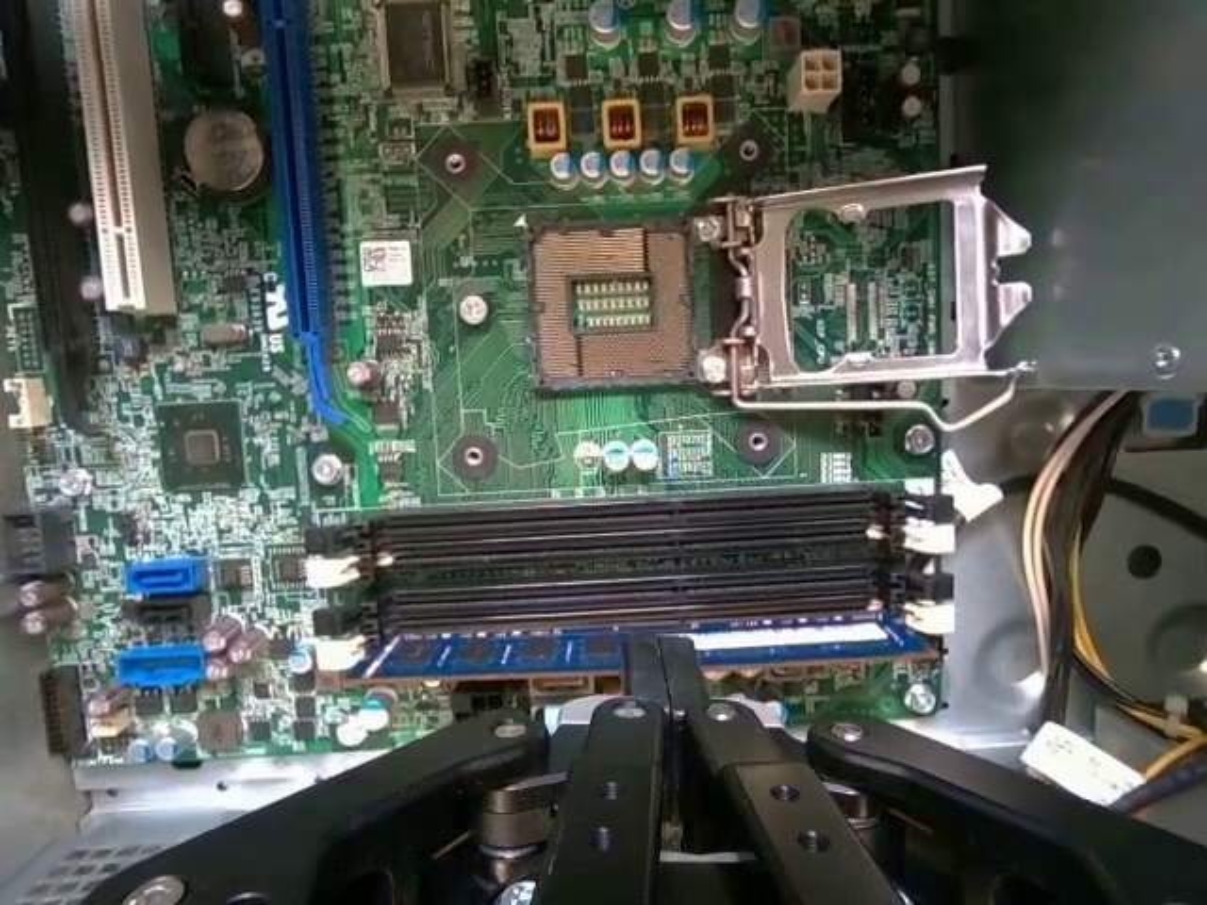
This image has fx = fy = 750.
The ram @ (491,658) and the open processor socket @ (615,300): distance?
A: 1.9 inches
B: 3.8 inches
B
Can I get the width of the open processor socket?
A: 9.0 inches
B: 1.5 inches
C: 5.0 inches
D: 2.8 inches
B
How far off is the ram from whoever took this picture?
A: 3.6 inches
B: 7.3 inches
B
